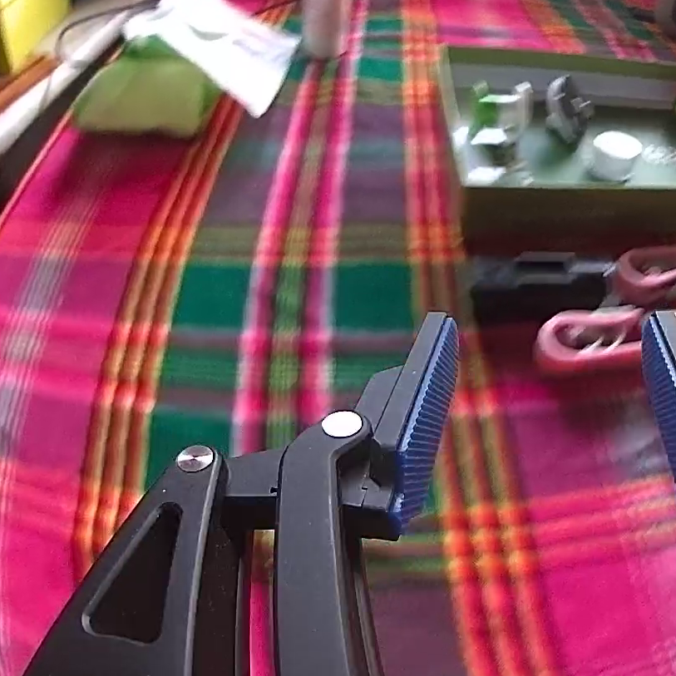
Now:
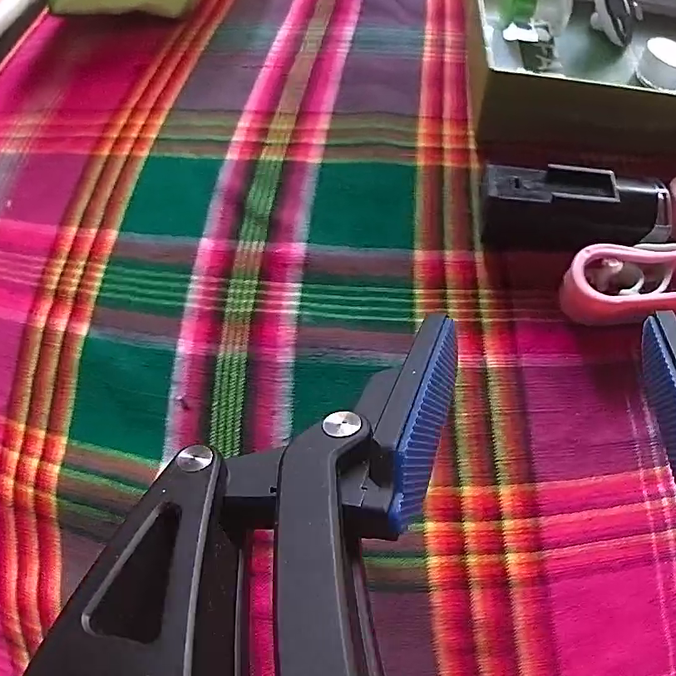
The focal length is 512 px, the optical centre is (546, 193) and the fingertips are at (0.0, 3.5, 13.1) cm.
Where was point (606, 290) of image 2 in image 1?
[575, 345]
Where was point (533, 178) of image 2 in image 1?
[507, 266]
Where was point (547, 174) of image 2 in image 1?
[517, 263]
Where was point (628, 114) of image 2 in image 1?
[582, 206]
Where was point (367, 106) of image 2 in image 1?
[366, 215]
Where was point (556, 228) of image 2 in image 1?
[528, 305]
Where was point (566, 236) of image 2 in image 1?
[538, 308]
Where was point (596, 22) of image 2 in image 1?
[552, 124]
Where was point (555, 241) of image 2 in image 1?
[530, 313]
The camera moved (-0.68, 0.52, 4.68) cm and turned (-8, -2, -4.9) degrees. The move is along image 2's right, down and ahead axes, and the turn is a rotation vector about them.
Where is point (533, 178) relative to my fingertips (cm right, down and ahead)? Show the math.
In image 1: (507, 266)
Lens distortion: too large to triangulate
Estimated depth ≈ 17.2 cm
Right of the camera = (x − centre x) × depth ÷ focal length = (533 − 546) × 17.2 ÷ 512 = -0.4 cm
Down from the camera = (y − centre y) × depth ÷ focal length = (178 − 193) × 17.2 ÷ 512 = -0.5 cm
From the fingertips = (right, down, depth) − fingertips = (-0.4, -0.5, 17.2) − (0.0, 3.5, 13.1) = (-0.4, -4.0, 4.1) cm
Is that point where the fingertips would close? no
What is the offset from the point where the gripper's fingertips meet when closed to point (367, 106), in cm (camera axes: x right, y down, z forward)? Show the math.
In image 1: (366, 215)
Lens distortion: too large to triangulate
Estimated depth ≈ 20.2 cm
Right of the camera ≈ -7.4 cm
Down from the camera ≈ -3.6 cm
From the fingertips = (right, down, depth) − fingertips = (-7.4, -3.6, 20.2) − (0.0, 3.5, 13.1) = (-7.4, -7.1, 7.1) cm
Is that point where the fingertips would close? no
